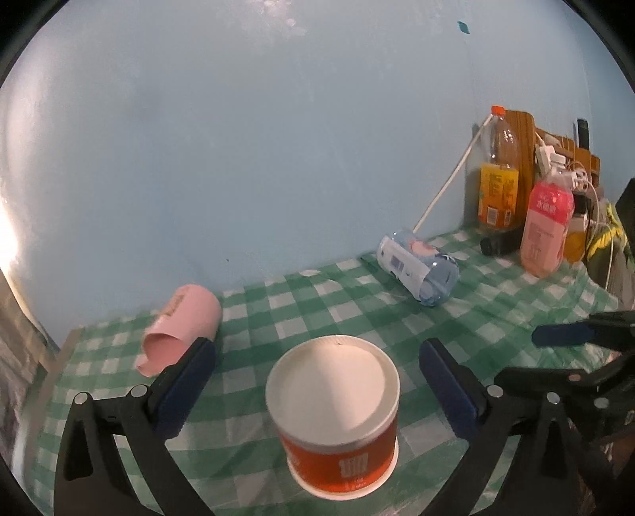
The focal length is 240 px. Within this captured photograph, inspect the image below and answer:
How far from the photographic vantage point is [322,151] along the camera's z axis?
0.316 m

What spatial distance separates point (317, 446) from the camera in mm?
73

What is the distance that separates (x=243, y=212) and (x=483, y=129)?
19.50 inches

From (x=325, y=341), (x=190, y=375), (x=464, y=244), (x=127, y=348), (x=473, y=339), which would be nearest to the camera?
(x=190, y=375)

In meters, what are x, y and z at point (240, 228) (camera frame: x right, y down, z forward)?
(-0.107, -0.056, 0.335)

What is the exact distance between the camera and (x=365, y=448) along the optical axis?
0.076 meters

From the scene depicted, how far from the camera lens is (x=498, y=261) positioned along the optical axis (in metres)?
0.323

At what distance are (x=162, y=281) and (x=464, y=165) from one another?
583mm

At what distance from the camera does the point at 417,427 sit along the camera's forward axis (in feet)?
0.496

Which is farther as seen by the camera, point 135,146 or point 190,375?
point 135,146

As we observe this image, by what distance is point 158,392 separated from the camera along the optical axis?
0.208 ft

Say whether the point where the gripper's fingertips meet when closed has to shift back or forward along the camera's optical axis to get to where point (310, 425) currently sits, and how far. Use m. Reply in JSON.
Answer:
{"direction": "back", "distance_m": 0.051}

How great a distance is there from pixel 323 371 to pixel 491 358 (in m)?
0.197

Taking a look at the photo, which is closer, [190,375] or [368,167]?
[190,375]

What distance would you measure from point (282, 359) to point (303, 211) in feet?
0.890

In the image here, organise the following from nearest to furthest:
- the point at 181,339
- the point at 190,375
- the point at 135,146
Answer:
the point at 190,375 → the point at 181,339 → the point at 135,146

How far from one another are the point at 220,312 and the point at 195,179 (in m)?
0.180

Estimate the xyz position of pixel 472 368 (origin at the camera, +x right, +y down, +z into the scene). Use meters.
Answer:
(0.151, 0.097, 0.183)

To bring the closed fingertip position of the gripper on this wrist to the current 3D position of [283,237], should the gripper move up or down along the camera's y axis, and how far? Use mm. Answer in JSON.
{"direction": "up", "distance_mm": 79}

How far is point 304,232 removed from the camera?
365mm

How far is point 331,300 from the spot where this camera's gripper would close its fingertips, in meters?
0.184

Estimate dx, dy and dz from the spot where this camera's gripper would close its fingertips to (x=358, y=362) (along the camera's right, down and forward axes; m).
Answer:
(0.020, 0.009, -0.026)

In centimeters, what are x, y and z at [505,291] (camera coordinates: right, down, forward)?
(26.0, 3.3, 25.9)

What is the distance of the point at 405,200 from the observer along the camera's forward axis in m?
0.386

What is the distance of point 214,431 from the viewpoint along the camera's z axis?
0.165m

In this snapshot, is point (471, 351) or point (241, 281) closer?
point (471, 351)

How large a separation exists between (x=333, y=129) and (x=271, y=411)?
0.337 meters
